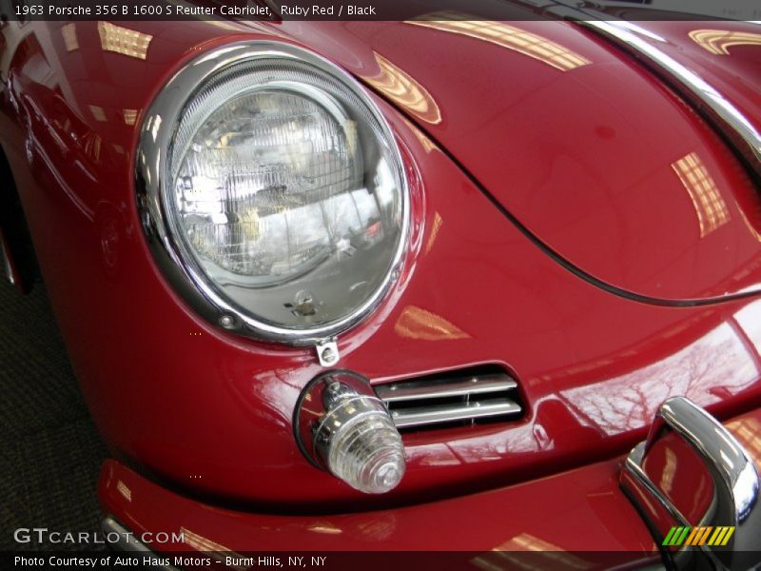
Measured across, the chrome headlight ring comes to 213 mm.
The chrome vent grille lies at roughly 835 mm from the camera.
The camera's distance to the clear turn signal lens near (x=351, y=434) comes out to 762 mm.
